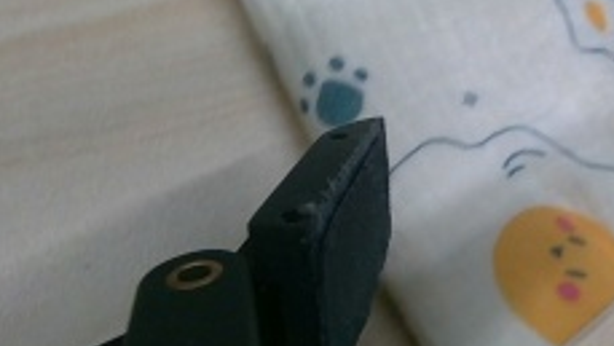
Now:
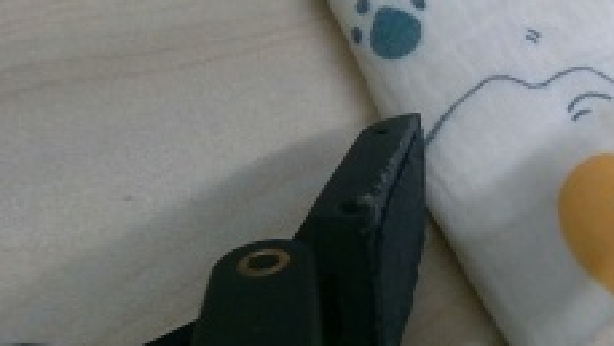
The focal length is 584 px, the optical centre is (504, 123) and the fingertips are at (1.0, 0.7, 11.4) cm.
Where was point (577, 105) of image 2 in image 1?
[512, 162]
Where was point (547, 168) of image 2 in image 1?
[482, 222]
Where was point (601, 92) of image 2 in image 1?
[535, 149]
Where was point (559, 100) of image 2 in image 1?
[494, 158]
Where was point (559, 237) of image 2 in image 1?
[493, 286]
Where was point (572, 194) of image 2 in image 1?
[506, 245]
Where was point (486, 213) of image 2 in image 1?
[423, 266]
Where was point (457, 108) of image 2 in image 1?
[395, 171]
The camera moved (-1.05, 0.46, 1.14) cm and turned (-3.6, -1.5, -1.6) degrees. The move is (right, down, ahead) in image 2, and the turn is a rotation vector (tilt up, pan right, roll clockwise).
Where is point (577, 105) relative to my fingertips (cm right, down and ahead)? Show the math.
Same point in image 1: (512, 162)
Lens distortion: small
Corrected for the turn = (512, 162) rotated by (3.6, 1.5, 1.6) degrees = (527, 126)
Shift in x = 527 - 577 = -50 px
Pixels from centre = 527 - 504 = 23 px
Depth = (focal length × move right - pixels from centre × move ahead) / shift = (584 × (-1.05) - 23 × 1.14) / (-50) = (-613.2 - 26.22) / (-50) = -639.42 / (-50) = 12.8 cm
Right of the camera = (x - centre x) × depth / focal length = (577 - 504) × 12.8 / 584 = 1.6 cm
Down from the camera = (y - centre y) × depth / focal length = (105 - 123) × 12.8 / 584 = -0.4 cm
Offset = (right, down, depth) - fingertips = (1.6, -0.4, 12.8) - (1.0, 0.7, 11.4) = (0.6, -1.1, 1.4) cm
Between the fingers? no
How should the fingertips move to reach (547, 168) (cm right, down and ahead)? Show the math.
Same point in image 1: (482, 222)
Lens distortion: small
Corrected for the turn = (482, 222) rotated by (3.6, 1.5, 1.6) degrees = (495, 184)
Shift in x = 495 - 547 = -52 px
Pixels from centre = 495 - 504 = -9 px
Depth = (focal length × move right - pixels from centre × move ahead) / shift = (584 × (-1.05) - (-9) × 1.14) / (-52) = (-613.2 - (-10.26)) / (-52) = -602.94 / (-52) = 11.6 cm
Right of the camera = (x - centre x) × depth / focal length = (547 - 504) × 11.6 / 584 = 0.9 cm
Down from the camera = (y - centre y) × depth / focal length = (168 - 123) × 11.6 / 584 = 0.9 cm
Offset = (right, down, depth) - fingertips = (0.9, 0.9, 11.6) - (1.0, 0.7, 11.4) = (-0.1, 0.2, 0.2) cm
Between the fingers? yes
